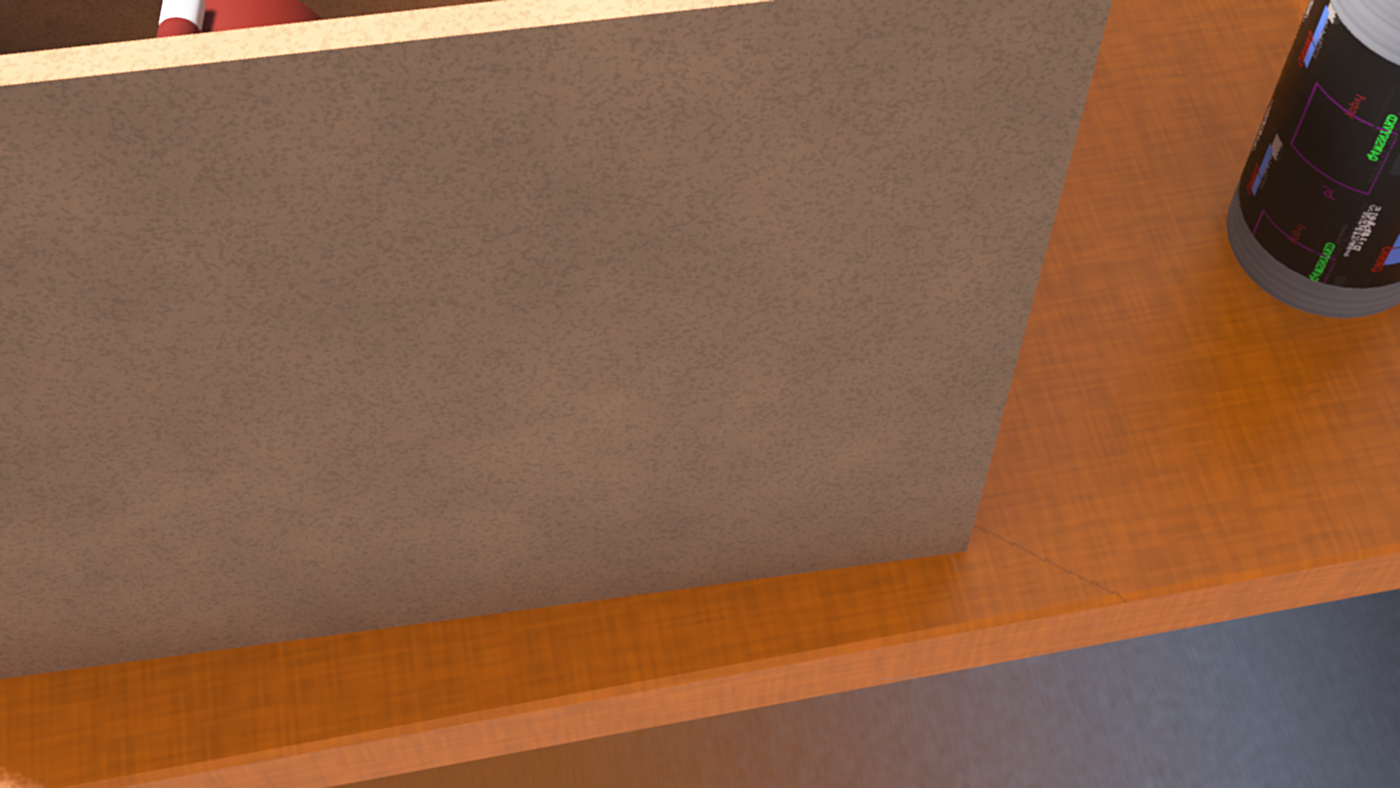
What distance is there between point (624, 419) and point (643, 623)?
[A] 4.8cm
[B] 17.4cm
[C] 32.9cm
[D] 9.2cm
[D] 9.2cm

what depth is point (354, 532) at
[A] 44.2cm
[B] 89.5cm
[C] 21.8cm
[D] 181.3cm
[A] 44.2cm

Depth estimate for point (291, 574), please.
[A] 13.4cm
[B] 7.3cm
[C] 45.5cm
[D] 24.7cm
[C] 45.5cm

